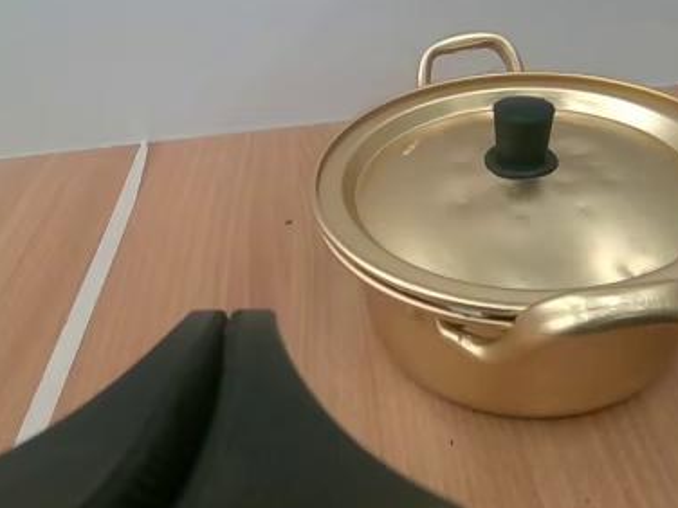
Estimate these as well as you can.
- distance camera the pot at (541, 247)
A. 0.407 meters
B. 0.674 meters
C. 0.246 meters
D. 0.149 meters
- C
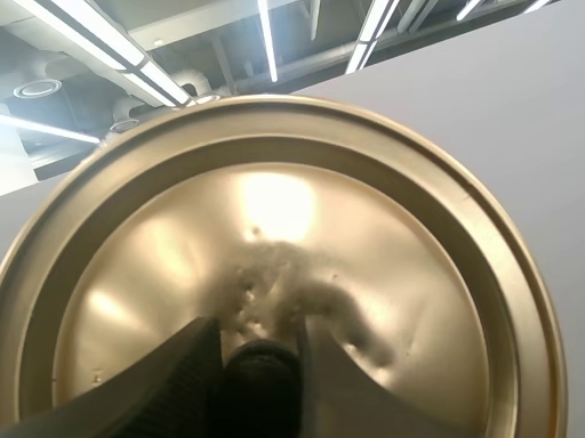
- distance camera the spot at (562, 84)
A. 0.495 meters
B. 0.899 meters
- A
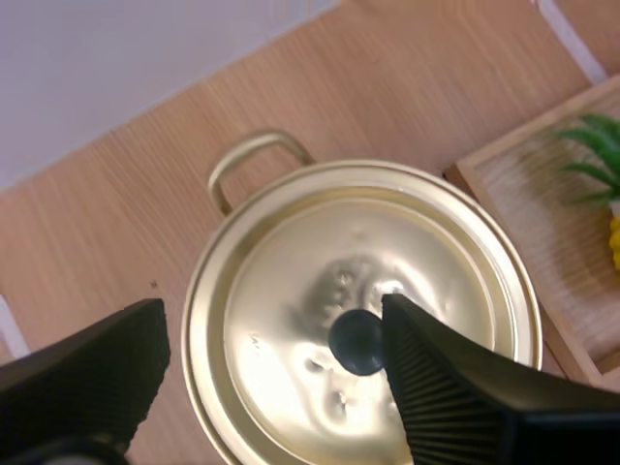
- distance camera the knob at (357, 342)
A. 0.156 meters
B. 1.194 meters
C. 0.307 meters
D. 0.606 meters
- A
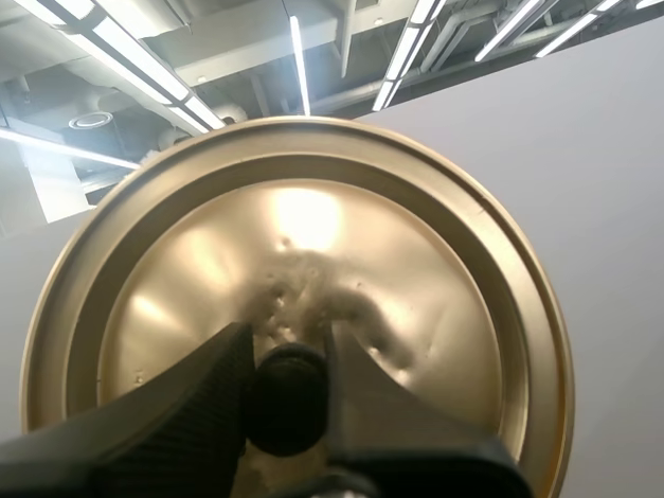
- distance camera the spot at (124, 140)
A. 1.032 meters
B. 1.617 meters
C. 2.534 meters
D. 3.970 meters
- D
